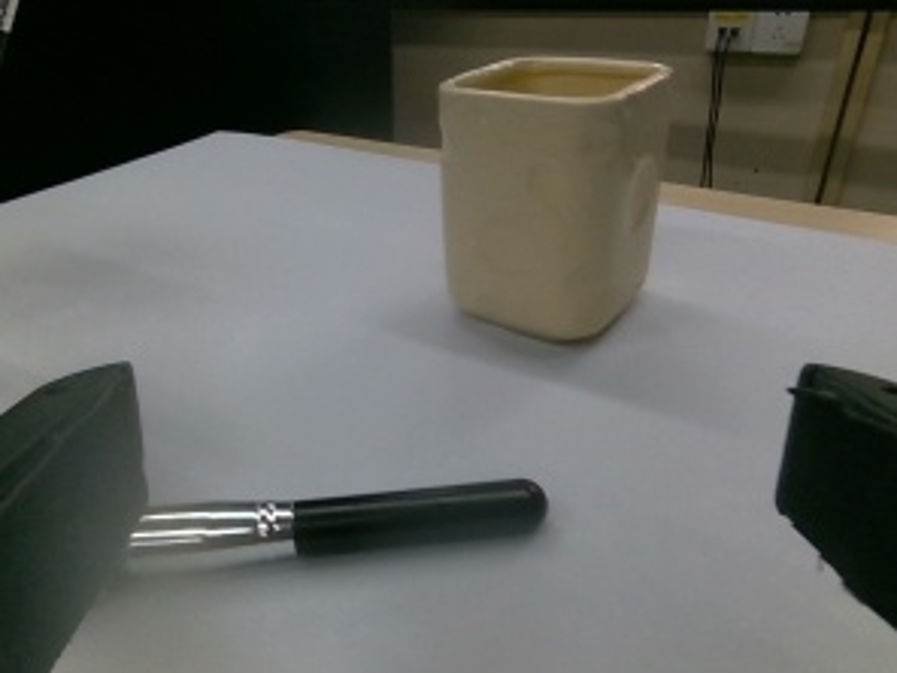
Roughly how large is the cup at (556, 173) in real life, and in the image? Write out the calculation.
Real span ≈ 13.4 cm
Endpoints: (556, 59), (556, 338)
Apparent span = 338 − 59 = 279 px
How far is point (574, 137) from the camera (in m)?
0.243
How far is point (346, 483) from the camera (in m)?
0.234
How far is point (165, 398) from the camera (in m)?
0.286
